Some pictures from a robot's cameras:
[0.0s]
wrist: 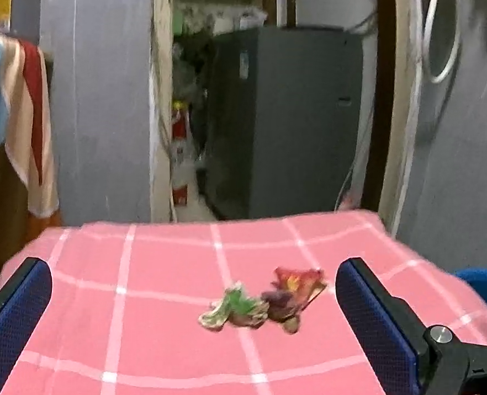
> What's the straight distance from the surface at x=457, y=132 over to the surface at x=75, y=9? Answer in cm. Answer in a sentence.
The distance from the surface at x=457, y=132 to the surface at x=75, y=9 is 104.7cm.
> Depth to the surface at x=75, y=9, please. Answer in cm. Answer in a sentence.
The range from the camera to the surface at x=75, y=9 is 53.0cm.
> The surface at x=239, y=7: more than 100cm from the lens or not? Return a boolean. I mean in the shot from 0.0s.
true
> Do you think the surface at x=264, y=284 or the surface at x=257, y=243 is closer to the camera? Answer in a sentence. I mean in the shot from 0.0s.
When the surface at x=264, y=284 and the surface at x=257, y=243 are compared by distance to the camera, the closer is the surface at x=264, y=284.
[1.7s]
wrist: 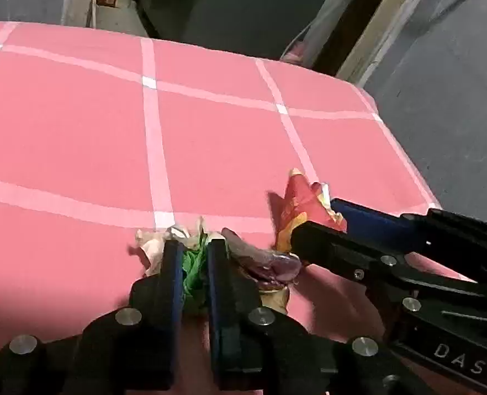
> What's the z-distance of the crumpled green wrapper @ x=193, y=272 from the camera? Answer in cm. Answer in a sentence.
Seen from the camera, the crumpled green wrapper @ x=193, y=272 lies at a depth of 12.3cm.
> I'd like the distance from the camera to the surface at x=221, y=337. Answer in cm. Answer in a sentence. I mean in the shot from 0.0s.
From the lens, the surface at x=221, y=337 is about 26.3cm away.
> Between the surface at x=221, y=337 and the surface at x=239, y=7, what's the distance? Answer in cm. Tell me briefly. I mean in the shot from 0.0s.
Straight-line distance, the surface at x=221, y=337 to the surface at x=239, y=7: 200.4cm.
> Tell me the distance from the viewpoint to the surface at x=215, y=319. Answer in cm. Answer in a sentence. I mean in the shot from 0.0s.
From where the picture was taken, the surface at x=215, y=319 is about 27.5cm away.
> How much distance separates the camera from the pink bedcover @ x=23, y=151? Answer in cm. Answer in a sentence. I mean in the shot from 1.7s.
The estimated depth of the pink bedcover @ x=23, y=151 from the camera is 12.8cm.
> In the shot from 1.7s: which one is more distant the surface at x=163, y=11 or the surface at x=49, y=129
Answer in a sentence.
Comparing the surface at x=163, y=11 with the surface at x=49, y=129, the object at greater depth is the surface at x=163, y=11.
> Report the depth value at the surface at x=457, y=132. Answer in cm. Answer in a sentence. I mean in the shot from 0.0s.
Relative to the camera, the surface at x=457, y=132 sits at a depth of 85.7cm.
